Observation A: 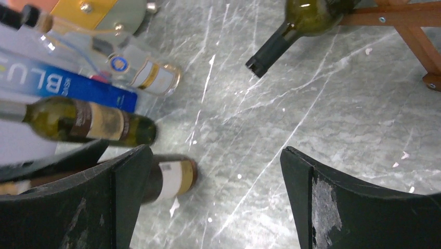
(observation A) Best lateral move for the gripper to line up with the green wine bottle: left.
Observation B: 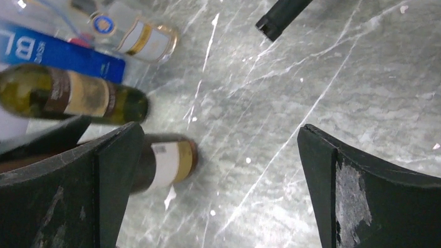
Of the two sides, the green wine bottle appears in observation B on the left.
